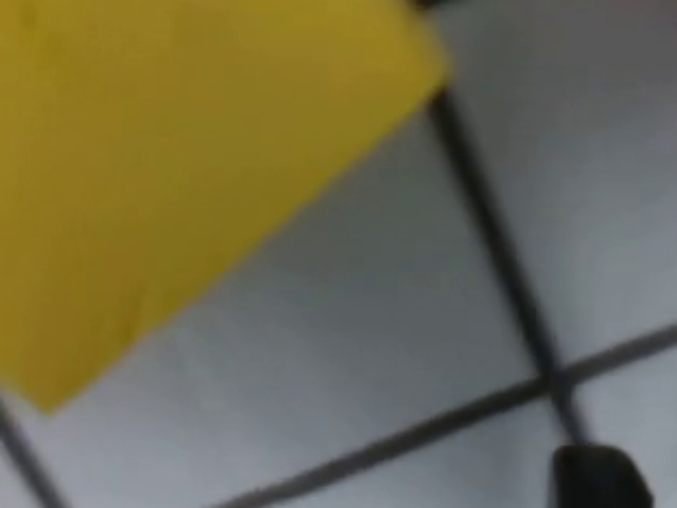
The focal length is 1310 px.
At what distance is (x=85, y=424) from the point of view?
124 mm

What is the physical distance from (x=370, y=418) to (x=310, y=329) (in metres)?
0.01

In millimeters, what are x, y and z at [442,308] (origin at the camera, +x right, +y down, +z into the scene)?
(9, 5, 120)

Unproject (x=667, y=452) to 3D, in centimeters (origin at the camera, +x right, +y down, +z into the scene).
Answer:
(3.3, 2.0, 13.1)

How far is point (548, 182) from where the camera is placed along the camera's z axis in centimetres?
11.6

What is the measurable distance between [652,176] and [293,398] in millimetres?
39

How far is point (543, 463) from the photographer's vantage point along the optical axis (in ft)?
0.43

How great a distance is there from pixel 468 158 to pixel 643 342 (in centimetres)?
2.6

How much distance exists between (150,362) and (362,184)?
0.03 m

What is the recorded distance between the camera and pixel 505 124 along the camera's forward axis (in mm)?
114

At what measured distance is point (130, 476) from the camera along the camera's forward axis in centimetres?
12.6

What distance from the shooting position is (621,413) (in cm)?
12.8

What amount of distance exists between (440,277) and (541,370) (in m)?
0.01

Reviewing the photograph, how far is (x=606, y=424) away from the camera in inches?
5.07

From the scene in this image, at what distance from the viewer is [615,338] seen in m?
0.12

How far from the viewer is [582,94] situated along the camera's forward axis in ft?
0.37

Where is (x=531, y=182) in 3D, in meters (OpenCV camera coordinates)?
(0.018, -0.006, 0.119)

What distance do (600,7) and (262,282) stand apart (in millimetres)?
39
